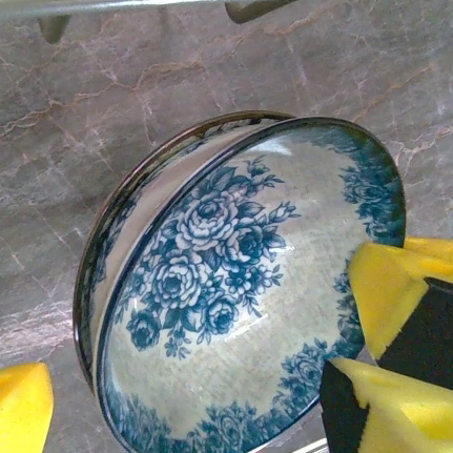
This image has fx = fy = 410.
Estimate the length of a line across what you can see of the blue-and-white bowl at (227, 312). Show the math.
Actual size ≈ 11.4 cm
Edge pixels: (119, 441), (379, 143)
Size in pixels = √((379 - 119)² + (441 - 143)²) = 395 px
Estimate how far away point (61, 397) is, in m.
0.19
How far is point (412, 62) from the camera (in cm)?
21.2
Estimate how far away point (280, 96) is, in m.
0.19
